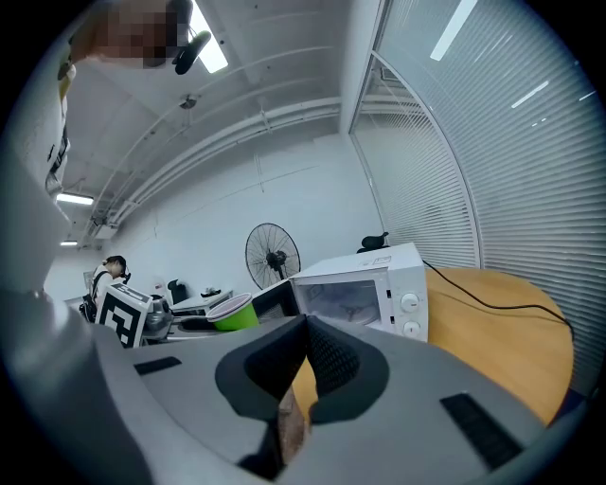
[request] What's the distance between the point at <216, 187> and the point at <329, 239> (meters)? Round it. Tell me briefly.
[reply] The real-world distance between the point at <216, 187> and the point at <329, 239> is approximately 2.2 m.
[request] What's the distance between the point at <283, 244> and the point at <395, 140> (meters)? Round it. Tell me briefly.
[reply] The real-world distance between the point at <283, 244> and the point at <395, 140> is approximately 1.5 m.
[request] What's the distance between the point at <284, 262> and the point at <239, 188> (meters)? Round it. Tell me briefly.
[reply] The real-world distance between the point at <284, 262> and the point at <239, 188> is approximately 1.5 m.
